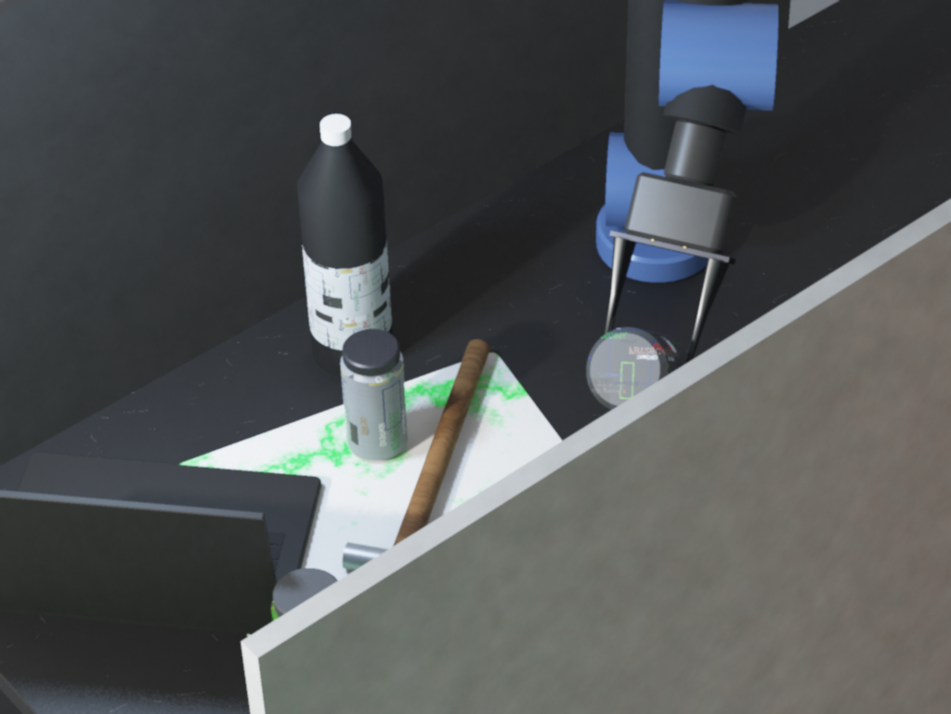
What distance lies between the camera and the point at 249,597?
7.782 ft

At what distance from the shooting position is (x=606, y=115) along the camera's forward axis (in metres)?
3.485

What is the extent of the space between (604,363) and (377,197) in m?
0.303

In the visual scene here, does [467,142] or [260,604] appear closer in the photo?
[260,604]

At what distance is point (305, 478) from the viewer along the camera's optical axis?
8.402ft

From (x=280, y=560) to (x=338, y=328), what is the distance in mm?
285

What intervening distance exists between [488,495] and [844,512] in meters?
0.498

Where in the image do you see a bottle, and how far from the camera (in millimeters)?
[343,244], 2555 millimeters

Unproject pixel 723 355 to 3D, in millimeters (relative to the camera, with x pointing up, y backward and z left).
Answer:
(1, -1985, -197)

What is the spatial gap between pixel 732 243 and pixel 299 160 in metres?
0.595

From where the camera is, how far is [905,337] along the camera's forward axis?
7.072 feet

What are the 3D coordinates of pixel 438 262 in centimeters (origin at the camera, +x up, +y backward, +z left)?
(10.7, -281.8, 4.1)

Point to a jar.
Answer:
[373,394]

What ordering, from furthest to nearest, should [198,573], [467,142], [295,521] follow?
[467,142] → [295,521] → [198,573]

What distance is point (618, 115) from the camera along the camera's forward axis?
11.489 ft

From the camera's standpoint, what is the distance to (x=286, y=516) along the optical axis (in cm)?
252.3

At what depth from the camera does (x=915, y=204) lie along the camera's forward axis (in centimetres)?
287.3

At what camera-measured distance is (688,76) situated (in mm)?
2423

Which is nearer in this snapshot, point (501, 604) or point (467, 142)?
point (501, 604)
